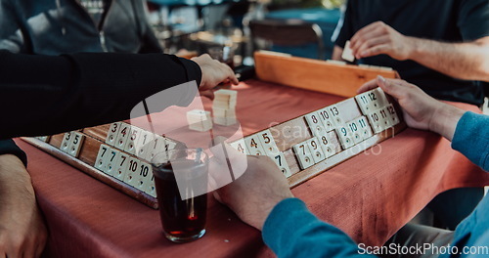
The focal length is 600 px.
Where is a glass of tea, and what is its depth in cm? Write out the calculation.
Location: (182, 193)
Endpoints: (180, 149), (184, 241)
Size in pixels = √((184 - 180)² + (241 - 149)²) = 92 px
Physical size ≈ 11.7 cm
Depth = focal length · physical size / size in pixels = 600 · 11.7 / 92 = 76.3 cm
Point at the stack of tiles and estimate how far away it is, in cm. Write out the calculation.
Location: (225, 107)
Endpoints: (224, 124), (225, 90)
Size in pixels = √((225 - 224)² + (124 - 90)²) = 34 px
Physical size ≈ 6.1 cm
Depth = focal length · physical size / size in pixels = 600 · 6.1 / 34 = 107.6 cm
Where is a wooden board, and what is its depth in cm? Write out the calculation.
Location: (316, 73)
Endpoints: (255, 66), (398, 76)
Size in pixels = √((398 - 255)² + (76 - 66)²) = 143 px
Physical size ≈ 30.8 cm
Depth = focal length · physical size / size in pixels = 600 · 30.8 / 143 = 129.2 cm
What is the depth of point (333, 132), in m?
0.978
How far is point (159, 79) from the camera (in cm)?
83.2
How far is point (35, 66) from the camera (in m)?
0.759
